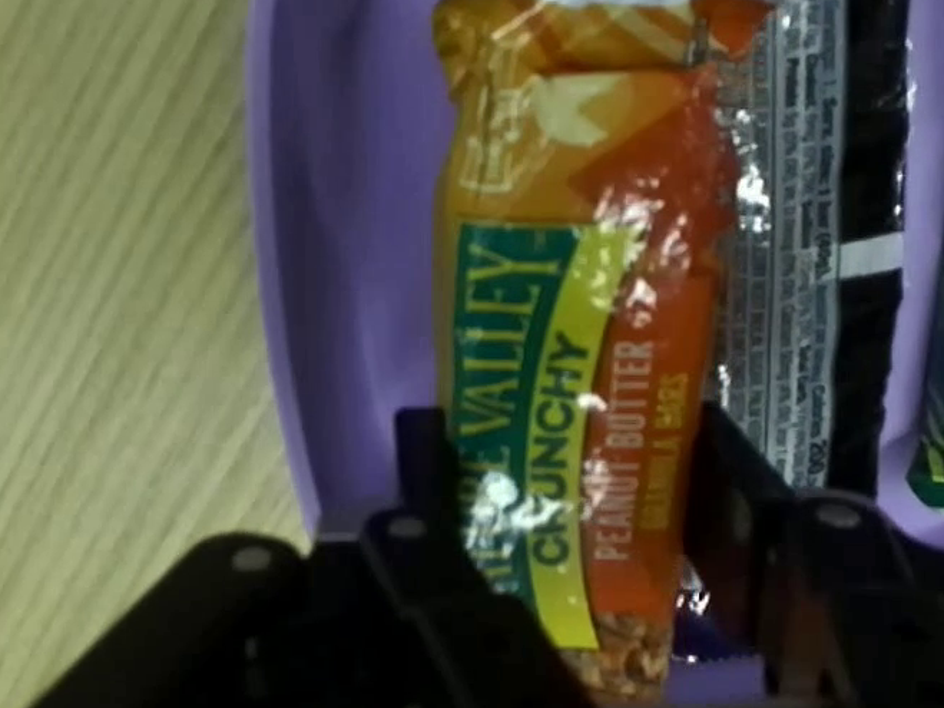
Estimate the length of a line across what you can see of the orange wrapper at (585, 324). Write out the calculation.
True size ≈ 3.9 cm
Endpoints: (435, 301), (713, 344)
Apparent size = sqrt((713 - 435)^2 + (344 - 301)^2) = 281 px
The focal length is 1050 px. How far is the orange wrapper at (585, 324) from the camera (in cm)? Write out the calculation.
Distance = focal length * true size / apparent size = 1050 * 3.9 / 281 = 14.6 cm
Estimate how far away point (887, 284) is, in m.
0.181
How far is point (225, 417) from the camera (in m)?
0.203
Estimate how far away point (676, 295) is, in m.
0.143
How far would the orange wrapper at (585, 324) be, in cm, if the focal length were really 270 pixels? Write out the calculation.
Distance = focal length * true size / apparent size = 270 * 3.9 / 281 = 3.7 cm
